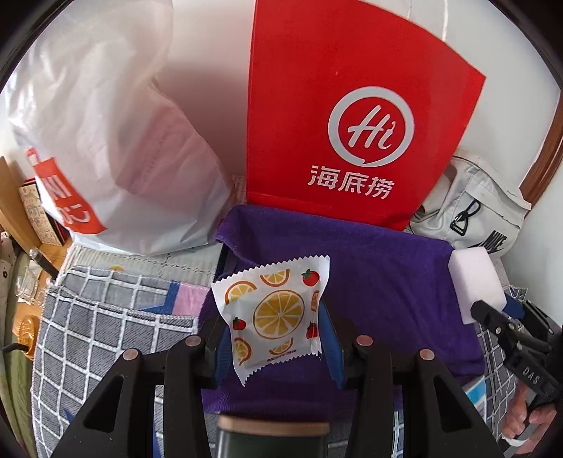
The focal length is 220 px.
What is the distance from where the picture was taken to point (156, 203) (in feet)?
0.518

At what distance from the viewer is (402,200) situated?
22.6 centimetres

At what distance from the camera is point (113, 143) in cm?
9.3

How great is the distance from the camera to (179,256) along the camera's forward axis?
23.5 cm

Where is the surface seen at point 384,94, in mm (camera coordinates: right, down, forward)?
(88, -125, 132)

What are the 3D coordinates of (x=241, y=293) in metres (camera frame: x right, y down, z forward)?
(-0.017, 0.023, 0.101)

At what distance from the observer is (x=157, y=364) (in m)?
0.064

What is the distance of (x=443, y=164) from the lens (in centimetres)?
17.9

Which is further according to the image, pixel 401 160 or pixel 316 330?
pixel 401 160

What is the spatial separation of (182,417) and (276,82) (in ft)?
0.660

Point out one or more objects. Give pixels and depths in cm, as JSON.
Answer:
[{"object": "orange-print packet", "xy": [278, 314], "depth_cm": 10.5}, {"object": "checked cover", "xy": [106, 328], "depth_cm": 16.8}]

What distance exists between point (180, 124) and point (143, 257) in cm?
16.1

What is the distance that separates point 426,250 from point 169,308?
33.7 cm

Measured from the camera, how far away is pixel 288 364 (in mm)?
179

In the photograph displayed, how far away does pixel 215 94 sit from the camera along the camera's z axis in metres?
0.222

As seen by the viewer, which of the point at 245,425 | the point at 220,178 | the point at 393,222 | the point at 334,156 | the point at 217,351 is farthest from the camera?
the point at 393,222

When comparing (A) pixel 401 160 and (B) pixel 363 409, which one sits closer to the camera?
(B) pixel 363 409
